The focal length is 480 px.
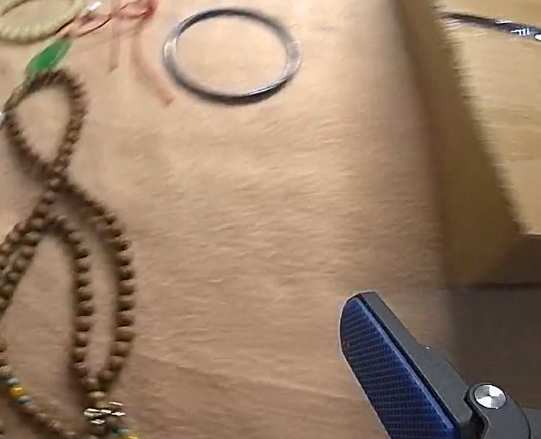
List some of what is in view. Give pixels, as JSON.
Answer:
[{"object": "long brown bead necklace", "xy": [59, 286]}]

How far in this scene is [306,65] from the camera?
9.56 inches

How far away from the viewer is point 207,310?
0.188 meters

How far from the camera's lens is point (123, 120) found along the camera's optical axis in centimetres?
21.9

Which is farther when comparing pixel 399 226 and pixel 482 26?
pixel 482 26

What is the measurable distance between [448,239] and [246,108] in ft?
0.376

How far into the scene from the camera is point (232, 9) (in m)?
0.256

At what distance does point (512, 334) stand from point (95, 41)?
0.264 meters

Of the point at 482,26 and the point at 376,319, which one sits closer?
the point at 376,319

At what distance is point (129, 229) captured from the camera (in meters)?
0.197

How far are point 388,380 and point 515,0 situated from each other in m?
0.300

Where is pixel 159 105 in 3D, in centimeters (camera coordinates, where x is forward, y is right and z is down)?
(22.4, -5.4, -5.6)

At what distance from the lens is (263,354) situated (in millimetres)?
183

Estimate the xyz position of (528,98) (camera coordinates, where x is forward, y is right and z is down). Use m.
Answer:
(0.244, 0.156, -0.062)

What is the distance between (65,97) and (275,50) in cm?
11.5

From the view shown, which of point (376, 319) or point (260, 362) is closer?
point (376, 319)

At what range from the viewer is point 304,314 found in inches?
7.52

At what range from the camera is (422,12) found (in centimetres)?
20.8
